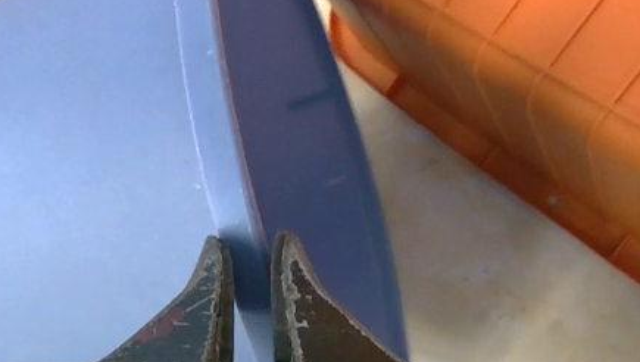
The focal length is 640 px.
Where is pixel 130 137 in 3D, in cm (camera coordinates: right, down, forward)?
(-4.3, -1.0, 14.2)

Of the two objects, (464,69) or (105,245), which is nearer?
(105,245)

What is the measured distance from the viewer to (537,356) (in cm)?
31.4

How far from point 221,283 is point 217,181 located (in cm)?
2.8

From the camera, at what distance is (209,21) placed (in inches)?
5.29

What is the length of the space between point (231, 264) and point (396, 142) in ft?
0.88

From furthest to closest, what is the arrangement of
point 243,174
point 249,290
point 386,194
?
1. point 386,194
2. point 243,174
3. point 249,290

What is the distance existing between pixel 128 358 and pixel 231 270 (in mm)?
39

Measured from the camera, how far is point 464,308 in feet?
1.11

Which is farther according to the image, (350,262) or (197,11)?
(350,262)

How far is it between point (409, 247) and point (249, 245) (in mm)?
242

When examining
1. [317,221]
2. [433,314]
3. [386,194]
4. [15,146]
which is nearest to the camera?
[15,146]

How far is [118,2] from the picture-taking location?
0.15 meters

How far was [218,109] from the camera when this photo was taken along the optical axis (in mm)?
131

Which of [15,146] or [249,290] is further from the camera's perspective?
[15,146]

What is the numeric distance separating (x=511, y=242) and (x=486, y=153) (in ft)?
0.16

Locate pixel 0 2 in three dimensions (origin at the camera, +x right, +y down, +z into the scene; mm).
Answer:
(-94, -53, 179)

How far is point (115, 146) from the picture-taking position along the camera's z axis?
14.3 cm

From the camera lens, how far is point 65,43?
154 mm

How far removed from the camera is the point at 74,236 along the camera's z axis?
145 millimetres

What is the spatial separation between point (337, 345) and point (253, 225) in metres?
0.05

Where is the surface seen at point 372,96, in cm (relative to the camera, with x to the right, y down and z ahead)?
(3.2, -5.2, 39.3)

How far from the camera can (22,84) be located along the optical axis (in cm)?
15.4
